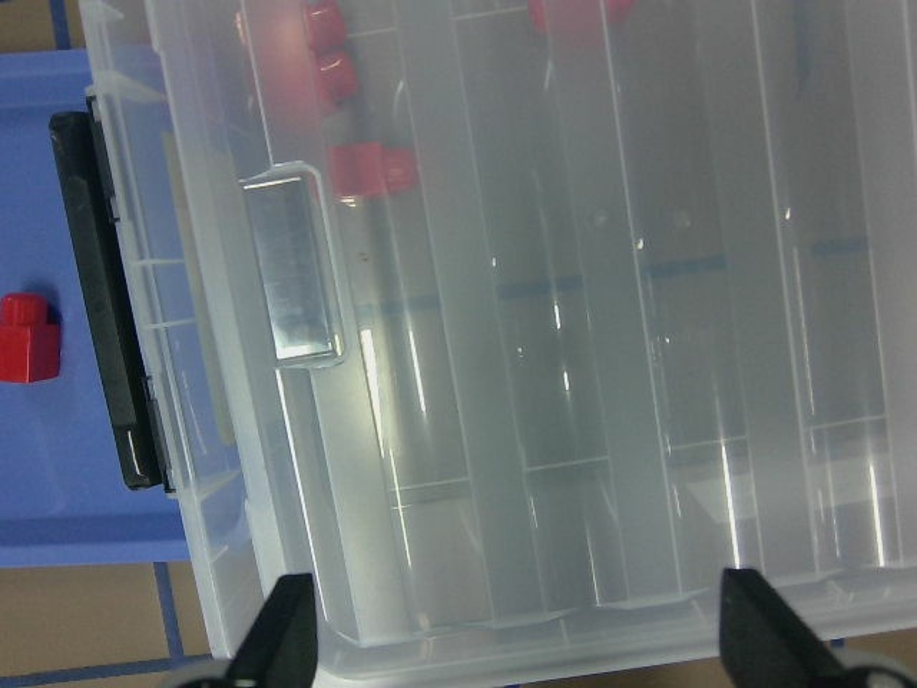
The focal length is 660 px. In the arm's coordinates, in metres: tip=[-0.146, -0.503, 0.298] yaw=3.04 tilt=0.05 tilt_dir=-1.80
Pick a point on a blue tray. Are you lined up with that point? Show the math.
Blue tray: at (68, 509)
Going straight down, the gripper lands at: (481, 401)
Offset right in the image ≈ -0.293 m
Offset up in the image ≈ -0.072 m
Image right, in the arm's axes = (cos(yaw), sin(yaw)) = (cos(3.04), sin(3.04)) = (-0.995, 0.101)
Image up, in the arm's axes = (-sin(yaw), cos(yaw)) = (-0.101, -0.995)
Move = offset right × image right + offset up × image up = -0.293 × (-0.995, 0.101) + (-0.072) × (-0.101, -0.995) = (0.299, 0.042) m
New position = tip + move = (-0.146, -0.503) + (0.299, 0.042) = (0.153, -0.461) m
Length of the move = √(0.299² + 0.042²) = 0.302 m
Lined up (within 0.02 m)? 0.302 ≥ 0.02, so no
